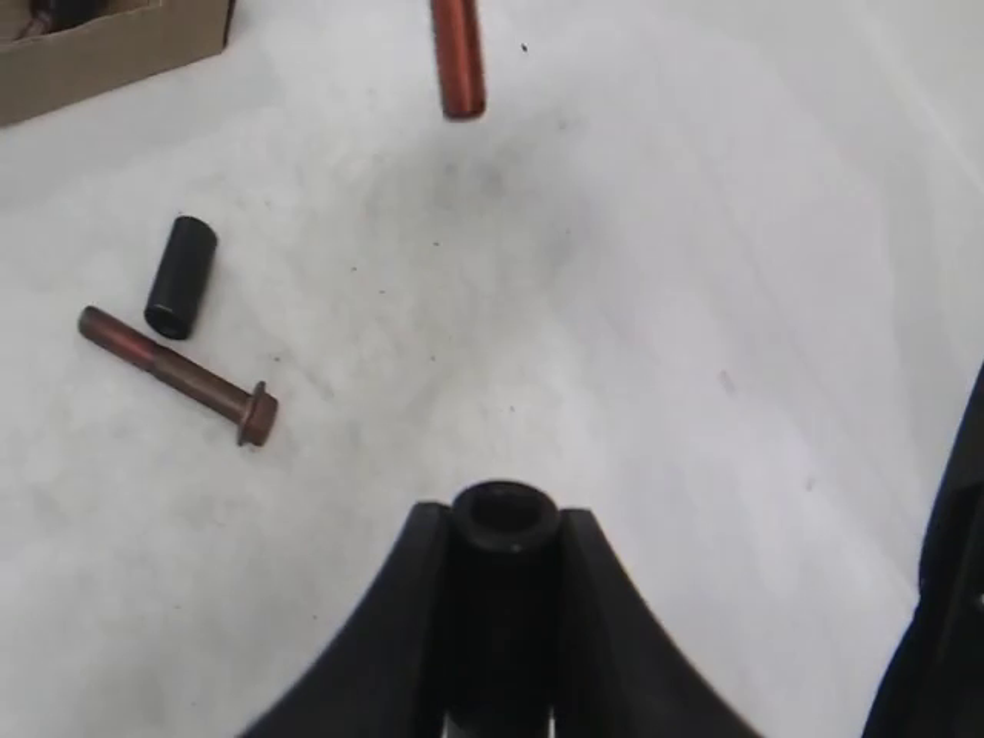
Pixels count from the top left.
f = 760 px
**Question:** Guess the length of the loose sleeve at pixel (179, 277).
[A] 44 millimeters [B] 23 millimeters
**Answer:** [A] 44 millimeters

**Question:** Estimate the distance that separates the black sleeve at pixel (503, 538) and the loose sleeve at pixel (179, 277).
[A] 134 millimeters [B] 195 millimeters
**Answer:** [B] 195 millimeters

**Question:** Compare the depth of the black sleeve at pixel (503, 538) and the loose sleeve at pixel (179, 277); which is closer to the camera?
[A] the black sleeve [B] the loose sleeve
**Answer:** [A] the black sleeve

